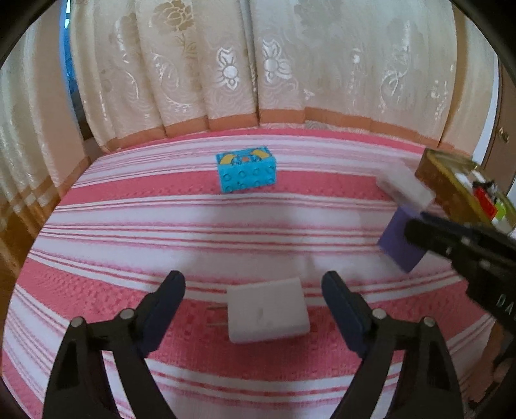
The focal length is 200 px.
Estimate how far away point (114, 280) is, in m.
0.142
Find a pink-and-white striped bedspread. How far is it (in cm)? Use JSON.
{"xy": [149, 211], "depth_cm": 20.5}
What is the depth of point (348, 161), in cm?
26.4
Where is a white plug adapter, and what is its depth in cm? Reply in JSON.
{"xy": [271, 310], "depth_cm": 10.6}
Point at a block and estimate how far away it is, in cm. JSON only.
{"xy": [250, 168], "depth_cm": 20.5}
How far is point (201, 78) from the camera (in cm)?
27.6
